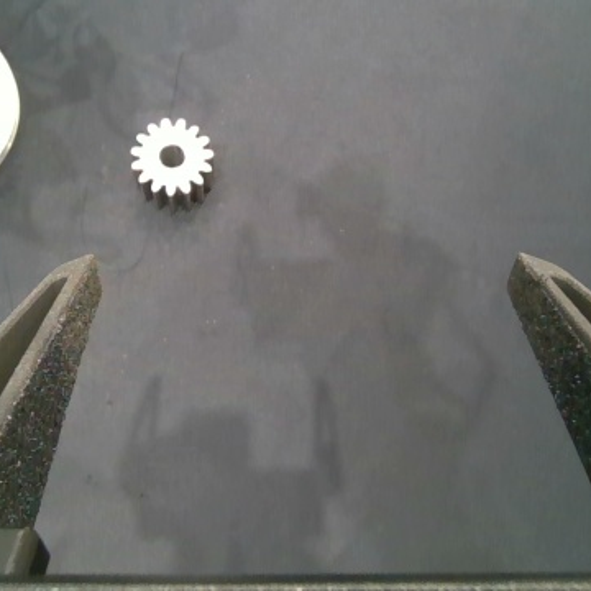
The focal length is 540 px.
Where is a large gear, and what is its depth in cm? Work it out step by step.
Position in the image: (173, 155)
Opposite edges: (133, 163), (210, 163)
Span in the image = 210 - 133 = 77 px
Real span ~ 4.8 cm
Distance from the camera = focal length * real span / span in the image = 540 * 4.8 / 77 = 33.7 cm
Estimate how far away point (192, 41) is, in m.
0.377
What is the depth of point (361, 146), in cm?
37.1
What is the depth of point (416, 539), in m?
0.322
